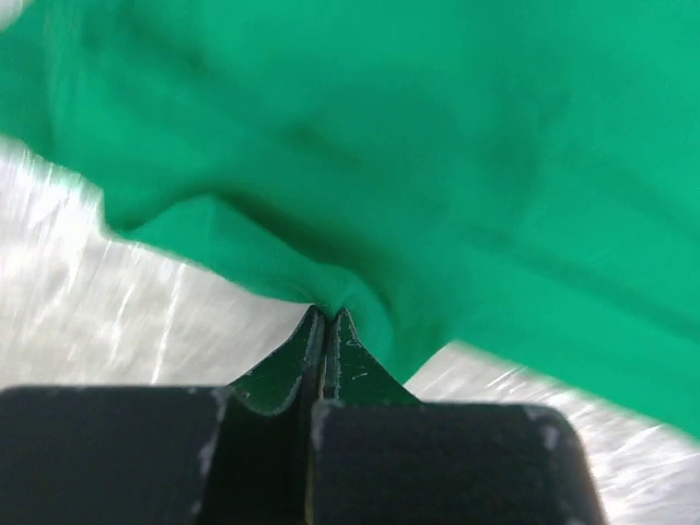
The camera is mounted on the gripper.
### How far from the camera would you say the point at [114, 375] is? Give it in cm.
23.0 centimeters.

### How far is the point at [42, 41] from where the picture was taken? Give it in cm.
16.2 centimeters.

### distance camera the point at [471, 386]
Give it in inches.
11.3 inches.

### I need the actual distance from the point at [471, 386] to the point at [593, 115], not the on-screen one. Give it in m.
0.179 meters.

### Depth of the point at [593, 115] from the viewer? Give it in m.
0.219 meters.

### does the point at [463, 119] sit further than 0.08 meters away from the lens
Yes.

